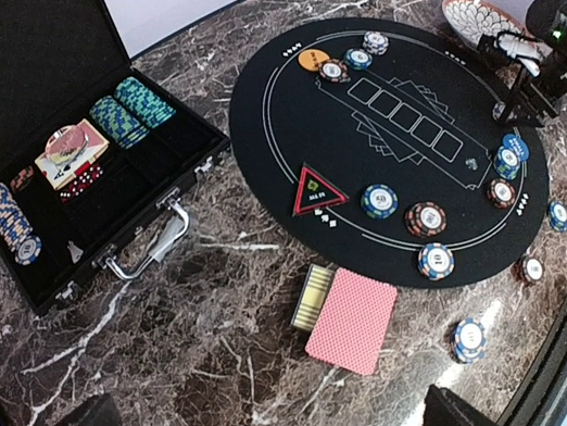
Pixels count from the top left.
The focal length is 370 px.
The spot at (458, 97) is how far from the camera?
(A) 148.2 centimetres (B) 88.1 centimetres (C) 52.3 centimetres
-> C
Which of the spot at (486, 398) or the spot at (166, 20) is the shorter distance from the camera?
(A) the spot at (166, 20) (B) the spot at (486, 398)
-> B
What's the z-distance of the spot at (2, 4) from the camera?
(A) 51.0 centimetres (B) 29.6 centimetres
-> B
